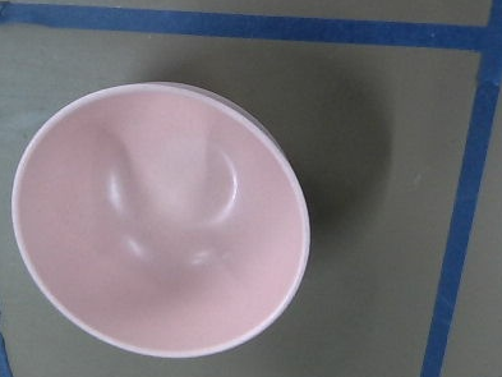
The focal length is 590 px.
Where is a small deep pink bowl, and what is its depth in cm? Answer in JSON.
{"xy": [161, 226], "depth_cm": 28.8}
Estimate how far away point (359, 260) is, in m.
0.289
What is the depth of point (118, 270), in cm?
27.8
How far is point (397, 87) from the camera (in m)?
0.255
